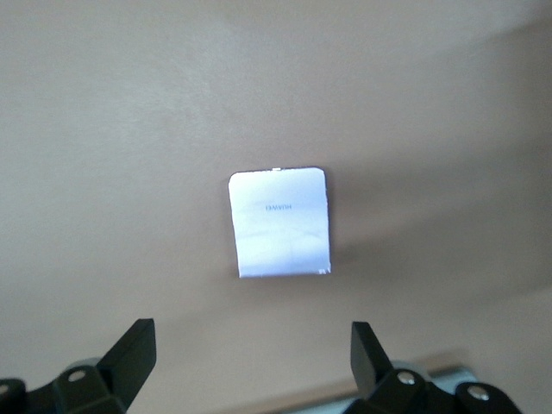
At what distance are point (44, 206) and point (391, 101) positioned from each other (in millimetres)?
298

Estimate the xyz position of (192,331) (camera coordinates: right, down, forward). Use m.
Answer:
(-0.076, 0.110, 0.296)

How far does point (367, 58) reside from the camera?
256 mm

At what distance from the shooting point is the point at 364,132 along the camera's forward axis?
26.6cm

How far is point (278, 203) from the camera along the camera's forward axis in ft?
0.873

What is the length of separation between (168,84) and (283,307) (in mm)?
208

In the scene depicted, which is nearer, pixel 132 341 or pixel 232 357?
pixel 132 341

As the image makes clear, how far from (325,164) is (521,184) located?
0.530 ft

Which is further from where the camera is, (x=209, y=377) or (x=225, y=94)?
(x=209, y=377)

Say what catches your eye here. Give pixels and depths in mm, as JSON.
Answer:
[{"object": "white phone", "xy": [279, 222], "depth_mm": 268}]

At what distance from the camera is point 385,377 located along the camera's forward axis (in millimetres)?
108

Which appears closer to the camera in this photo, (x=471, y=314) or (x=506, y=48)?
(x=506, y=48)

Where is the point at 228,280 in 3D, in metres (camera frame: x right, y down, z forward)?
(-0.042, 0.062, 0.288)

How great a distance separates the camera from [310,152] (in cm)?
27.0

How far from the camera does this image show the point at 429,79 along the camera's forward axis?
0.258 metres

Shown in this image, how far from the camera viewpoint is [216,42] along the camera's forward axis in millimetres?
255

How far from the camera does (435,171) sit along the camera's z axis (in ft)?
0.886

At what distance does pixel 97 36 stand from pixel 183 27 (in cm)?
6.7
